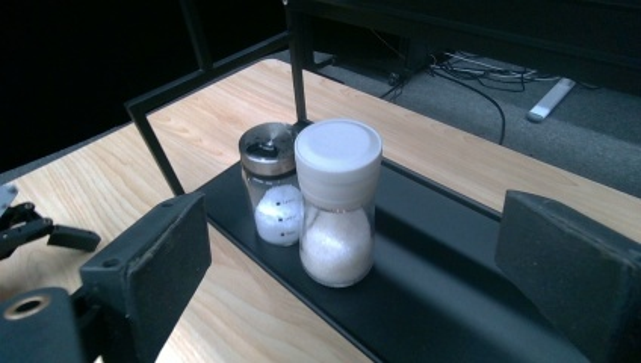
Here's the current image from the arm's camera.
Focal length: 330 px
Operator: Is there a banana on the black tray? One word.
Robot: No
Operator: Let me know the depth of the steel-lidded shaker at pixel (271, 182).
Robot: 26.5 centimeters
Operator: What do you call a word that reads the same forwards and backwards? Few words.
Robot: A palindrome
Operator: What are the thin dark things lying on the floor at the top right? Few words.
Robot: Black cables
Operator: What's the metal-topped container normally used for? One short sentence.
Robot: It's normally used to hold and dispense a seasoning such as salt.
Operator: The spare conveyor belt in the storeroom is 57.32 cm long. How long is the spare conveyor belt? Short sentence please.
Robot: The spare conveyor belt is 57.32 cm long.
